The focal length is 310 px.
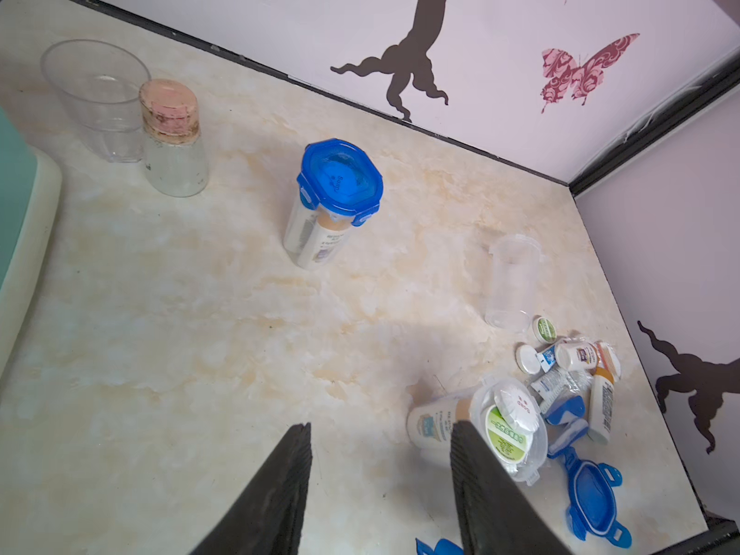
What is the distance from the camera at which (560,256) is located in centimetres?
67.5

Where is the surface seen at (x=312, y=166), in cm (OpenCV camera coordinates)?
(-5.5, -10.0, 29.7)

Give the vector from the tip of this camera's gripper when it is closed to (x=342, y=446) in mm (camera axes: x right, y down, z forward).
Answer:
(-33, 126, 252)

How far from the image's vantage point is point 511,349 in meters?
0.507

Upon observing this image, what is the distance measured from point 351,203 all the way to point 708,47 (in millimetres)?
846

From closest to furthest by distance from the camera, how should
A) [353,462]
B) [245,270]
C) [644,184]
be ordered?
[353,462] < [245,270] < [644,184]

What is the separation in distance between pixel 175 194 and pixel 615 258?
96.1 cm

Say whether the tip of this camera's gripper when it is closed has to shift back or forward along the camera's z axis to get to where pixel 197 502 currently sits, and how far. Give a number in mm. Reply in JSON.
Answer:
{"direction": "forward", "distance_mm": 188}

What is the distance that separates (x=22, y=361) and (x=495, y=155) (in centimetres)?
88.1

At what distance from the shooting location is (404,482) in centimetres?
36.0

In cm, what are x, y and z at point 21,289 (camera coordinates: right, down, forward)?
(-29.3, 0.9, 26.9)

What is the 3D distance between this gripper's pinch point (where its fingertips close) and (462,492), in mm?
26

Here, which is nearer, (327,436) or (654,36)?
(327,436)

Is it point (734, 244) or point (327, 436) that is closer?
point (327, 436)

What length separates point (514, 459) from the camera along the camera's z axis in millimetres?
266

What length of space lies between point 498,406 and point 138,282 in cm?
37.5

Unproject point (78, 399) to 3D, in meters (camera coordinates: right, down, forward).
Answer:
(-0.252, 0.098, 0.279)

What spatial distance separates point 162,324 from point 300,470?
30.6cm

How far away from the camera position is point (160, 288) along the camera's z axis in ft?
1.103

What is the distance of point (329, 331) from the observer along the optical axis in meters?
0.393

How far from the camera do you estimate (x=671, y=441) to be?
582 mm

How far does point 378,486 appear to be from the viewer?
348 millimetres

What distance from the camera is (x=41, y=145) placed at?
33.8 centimetres

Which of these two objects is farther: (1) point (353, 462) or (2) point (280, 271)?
(2) point (280, 271)

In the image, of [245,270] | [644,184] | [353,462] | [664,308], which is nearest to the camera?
[353,462]

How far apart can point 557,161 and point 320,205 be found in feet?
2.646

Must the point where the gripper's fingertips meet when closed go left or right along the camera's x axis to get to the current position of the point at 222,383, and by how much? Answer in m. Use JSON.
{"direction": "left", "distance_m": 0.153}
